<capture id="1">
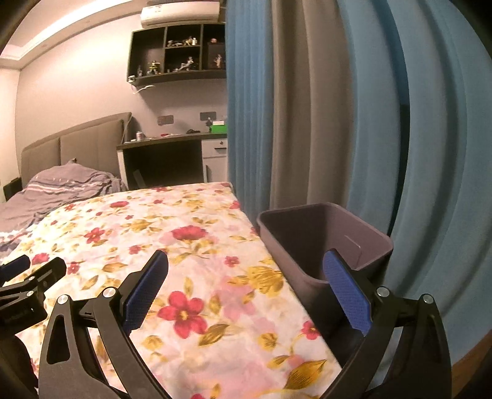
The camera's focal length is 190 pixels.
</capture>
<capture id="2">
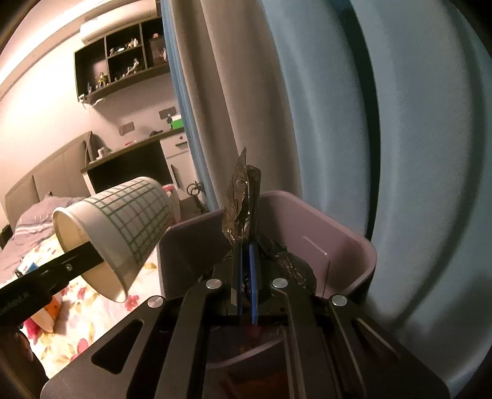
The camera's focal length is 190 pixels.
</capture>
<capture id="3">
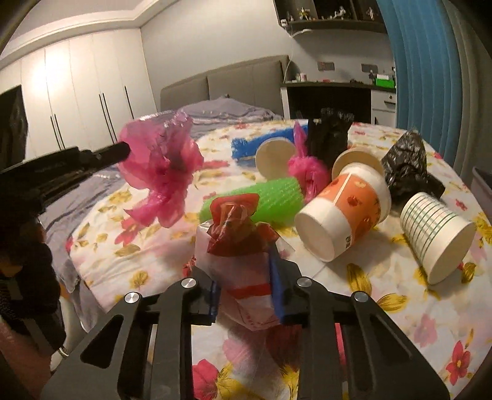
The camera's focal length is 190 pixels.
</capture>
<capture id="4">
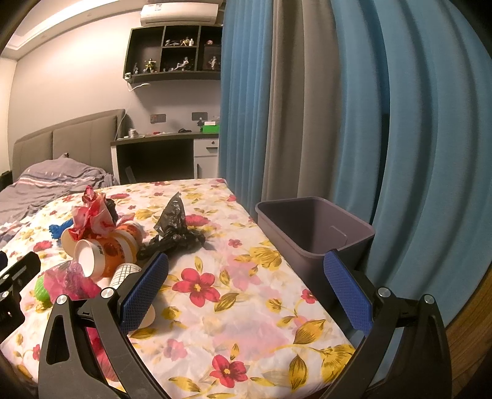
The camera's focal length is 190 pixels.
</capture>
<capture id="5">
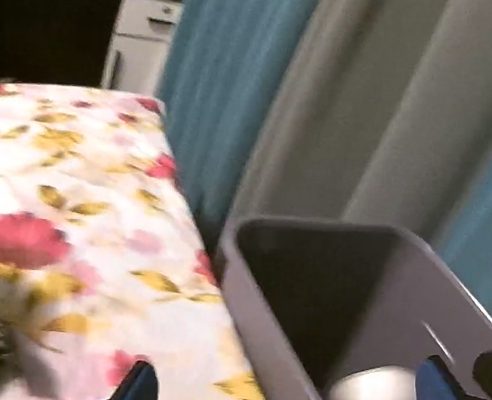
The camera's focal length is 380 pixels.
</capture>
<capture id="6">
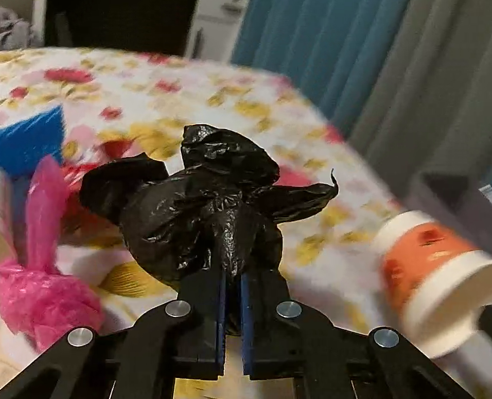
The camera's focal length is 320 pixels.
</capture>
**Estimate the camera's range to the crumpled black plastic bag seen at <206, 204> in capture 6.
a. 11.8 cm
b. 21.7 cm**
a.

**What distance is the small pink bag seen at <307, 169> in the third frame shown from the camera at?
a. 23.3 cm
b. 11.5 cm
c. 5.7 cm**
a.

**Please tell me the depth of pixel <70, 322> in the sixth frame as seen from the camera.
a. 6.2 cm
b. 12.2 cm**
b.

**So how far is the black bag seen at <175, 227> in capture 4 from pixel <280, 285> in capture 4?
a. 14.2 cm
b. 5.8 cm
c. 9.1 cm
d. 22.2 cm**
d.

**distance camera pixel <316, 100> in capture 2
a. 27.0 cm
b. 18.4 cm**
b.

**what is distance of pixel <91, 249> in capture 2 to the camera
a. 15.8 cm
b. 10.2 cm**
b.

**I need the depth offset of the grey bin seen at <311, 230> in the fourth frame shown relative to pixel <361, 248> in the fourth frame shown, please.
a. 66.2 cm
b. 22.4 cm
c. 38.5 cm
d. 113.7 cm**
b.

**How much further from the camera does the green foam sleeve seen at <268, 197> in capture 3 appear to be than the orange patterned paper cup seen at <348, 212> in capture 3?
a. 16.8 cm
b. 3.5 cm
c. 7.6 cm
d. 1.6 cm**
c.

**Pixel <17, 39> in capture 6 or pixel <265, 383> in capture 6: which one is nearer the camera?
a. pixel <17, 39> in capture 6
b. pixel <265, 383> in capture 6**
b.

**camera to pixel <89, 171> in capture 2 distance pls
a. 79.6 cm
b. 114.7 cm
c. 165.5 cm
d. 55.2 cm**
b.

